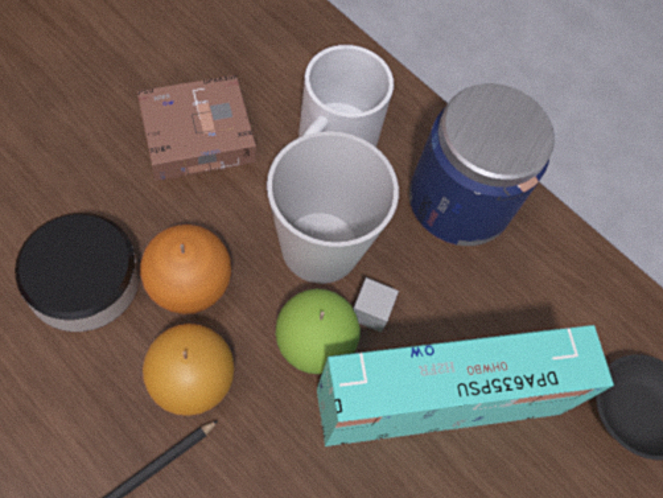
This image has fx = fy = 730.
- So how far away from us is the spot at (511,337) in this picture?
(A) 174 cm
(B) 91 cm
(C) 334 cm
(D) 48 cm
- D
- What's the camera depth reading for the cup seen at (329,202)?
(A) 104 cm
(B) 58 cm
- B
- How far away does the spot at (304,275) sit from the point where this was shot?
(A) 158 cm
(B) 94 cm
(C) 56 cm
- C
